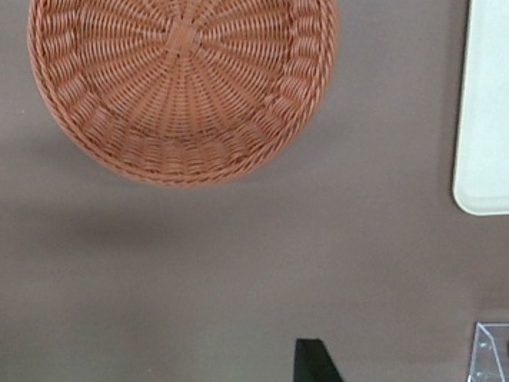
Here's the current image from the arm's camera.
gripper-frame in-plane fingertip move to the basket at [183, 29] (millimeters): right: 21, up: 125
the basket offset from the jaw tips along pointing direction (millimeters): 425
